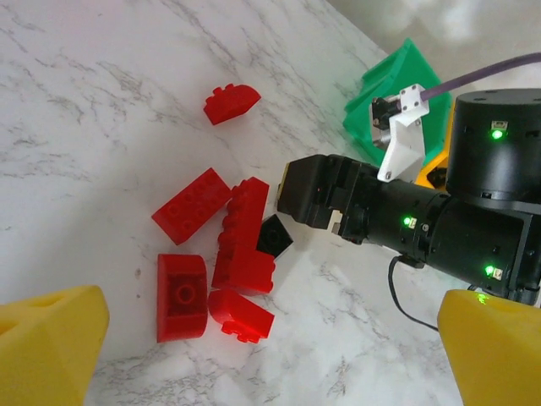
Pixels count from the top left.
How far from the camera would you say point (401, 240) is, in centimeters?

Roughly 24.1 cm

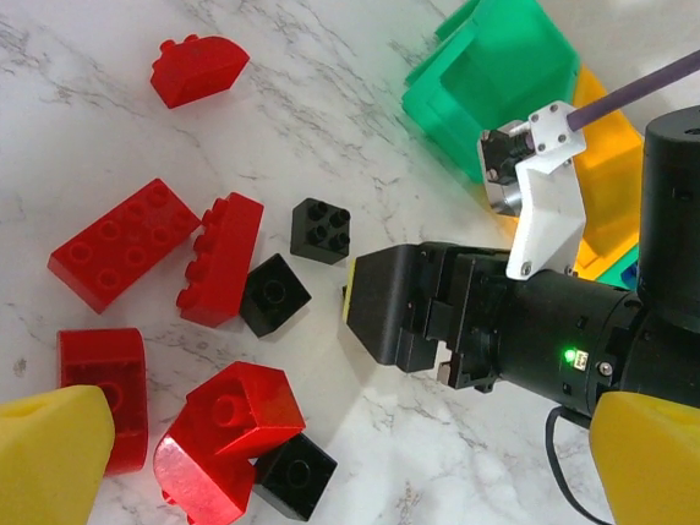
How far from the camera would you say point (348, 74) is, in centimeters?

Roughly 37.7 cm

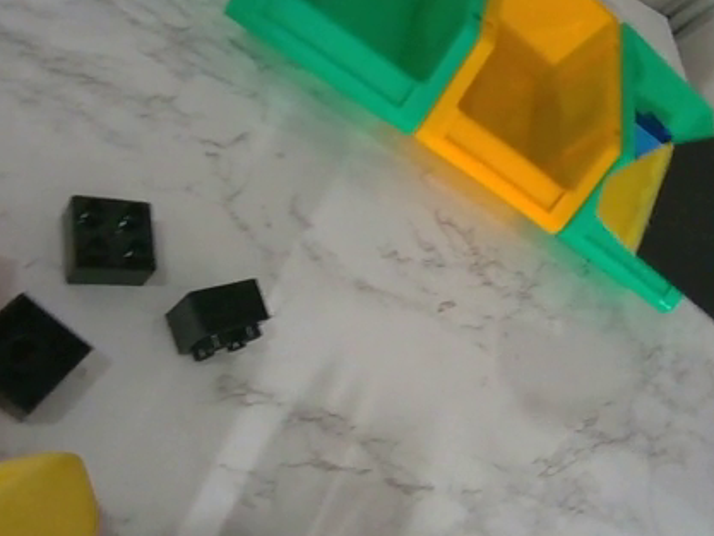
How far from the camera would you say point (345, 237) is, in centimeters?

Roughly 37.3 cm

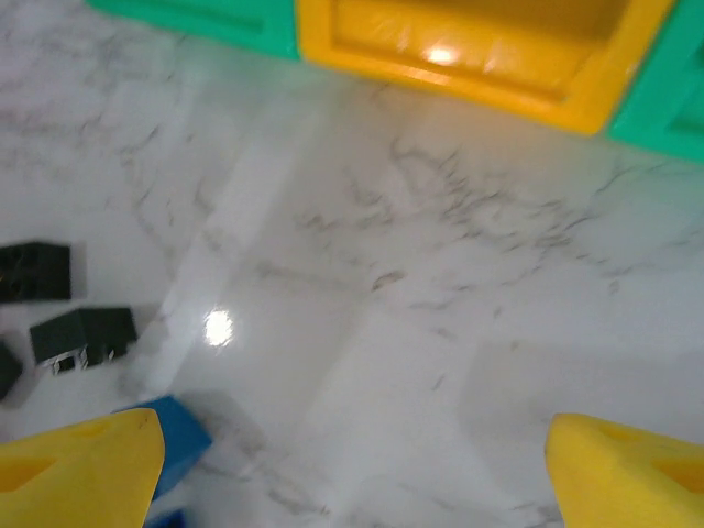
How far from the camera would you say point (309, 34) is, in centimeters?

Roughly 17.1 cm

